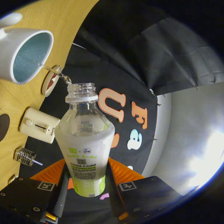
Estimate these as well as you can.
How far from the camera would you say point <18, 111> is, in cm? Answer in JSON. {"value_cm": 24.0}
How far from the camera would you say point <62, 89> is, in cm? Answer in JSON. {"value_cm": 65.4}
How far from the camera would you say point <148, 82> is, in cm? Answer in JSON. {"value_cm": 136.7}
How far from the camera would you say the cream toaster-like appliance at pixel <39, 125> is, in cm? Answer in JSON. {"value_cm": 30.0}
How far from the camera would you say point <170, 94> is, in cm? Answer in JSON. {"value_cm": 293.2}
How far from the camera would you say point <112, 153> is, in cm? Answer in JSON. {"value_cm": 79.8}
